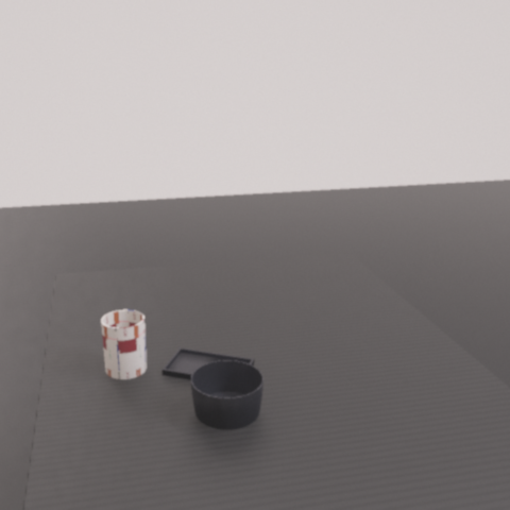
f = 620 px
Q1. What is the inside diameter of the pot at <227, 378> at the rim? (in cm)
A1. approx. 11.6 centimeters

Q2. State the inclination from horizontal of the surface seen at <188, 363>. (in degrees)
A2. approx. 0 deg

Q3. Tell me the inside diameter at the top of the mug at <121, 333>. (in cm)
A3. approx. 7.3 centimeters

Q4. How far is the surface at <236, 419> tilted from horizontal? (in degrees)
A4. approx. 83 deg

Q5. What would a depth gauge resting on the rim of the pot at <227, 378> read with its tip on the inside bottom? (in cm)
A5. approx. 5.9 centimeters

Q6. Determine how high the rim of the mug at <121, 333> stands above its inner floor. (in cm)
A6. approx. 9.7 centimeters

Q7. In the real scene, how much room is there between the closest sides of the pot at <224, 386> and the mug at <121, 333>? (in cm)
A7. approx. 13.8 centimeters

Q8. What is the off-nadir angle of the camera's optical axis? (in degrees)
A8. approx. 70 deg

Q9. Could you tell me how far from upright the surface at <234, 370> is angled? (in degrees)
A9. approx. 3 deg

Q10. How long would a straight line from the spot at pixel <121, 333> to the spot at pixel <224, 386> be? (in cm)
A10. approx. 20.5 centimeters

